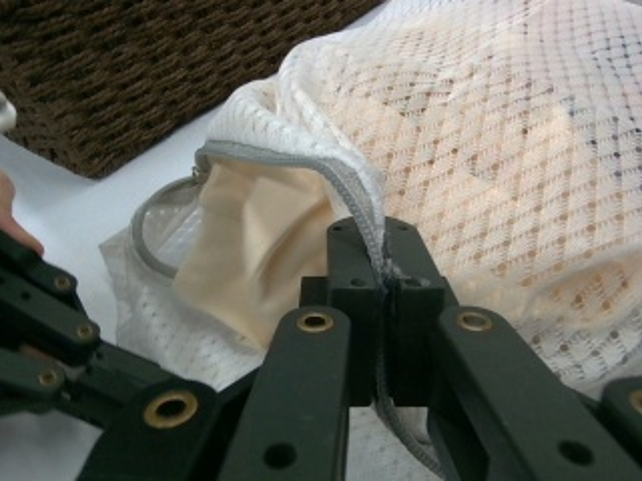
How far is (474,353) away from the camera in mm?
64

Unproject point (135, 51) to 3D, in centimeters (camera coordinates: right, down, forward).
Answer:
(-12.8, -13.2, 30.8)

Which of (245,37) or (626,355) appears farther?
(245,37)

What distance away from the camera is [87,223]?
11.52 inches

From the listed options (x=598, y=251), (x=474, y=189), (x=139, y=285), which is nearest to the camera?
(x=598, y=251)

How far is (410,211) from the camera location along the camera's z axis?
13.8 centimetres

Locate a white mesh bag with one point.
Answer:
[570, 129]

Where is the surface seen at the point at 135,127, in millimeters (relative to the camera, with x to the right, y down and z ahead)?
(-136, -84, 328)

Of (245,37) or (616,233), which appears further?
(245,37)

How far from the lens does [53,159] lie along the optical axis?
34.7 centimetres

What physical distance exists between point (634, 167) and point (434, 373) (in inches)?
4.06

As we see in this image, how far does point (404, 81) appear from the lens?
0.164m

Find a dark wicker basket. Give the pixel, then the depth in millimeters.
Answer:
(121, 61), 305 millimeters

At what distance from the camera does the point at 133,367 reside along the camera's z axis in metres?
0.153

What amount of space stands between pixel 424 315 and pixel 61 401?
0.430ft

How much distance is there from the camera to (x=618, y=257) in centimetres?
11.7

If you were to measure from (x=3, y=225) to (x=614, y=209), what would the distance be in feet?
0.678

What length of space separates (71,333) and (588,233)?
0.167 m

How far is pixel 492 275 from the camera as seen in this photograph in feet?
0.398
